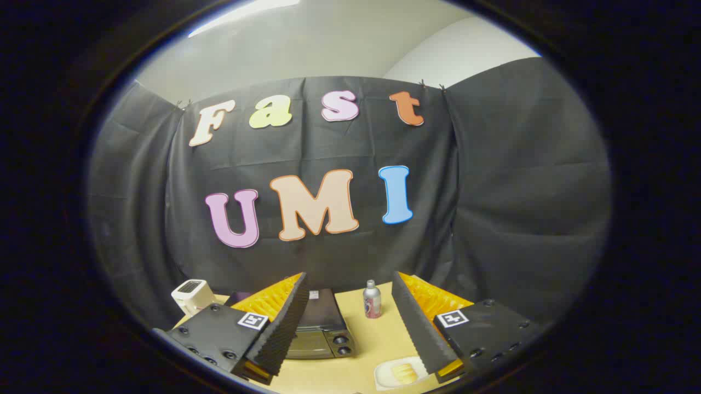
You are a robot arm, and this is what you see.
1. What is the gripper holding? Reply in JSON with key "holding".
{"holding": null}
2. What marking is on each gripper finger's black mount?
Each one has a small square black-and-white marker tag.
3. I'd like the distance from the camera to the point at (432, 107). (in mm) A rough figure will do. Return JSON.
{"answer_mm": 920}
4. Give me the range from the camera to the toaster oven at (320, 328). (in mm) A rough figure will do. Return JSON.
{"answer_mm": 300}
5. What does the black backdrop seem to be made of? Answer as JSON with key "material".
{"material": "fabric"}
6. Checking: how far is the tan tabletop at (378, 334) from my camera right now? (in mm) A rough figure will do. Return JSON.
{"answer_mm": 447}
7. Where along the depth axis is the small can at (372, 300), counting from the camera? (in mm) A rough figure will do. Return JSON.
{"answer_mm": 521}
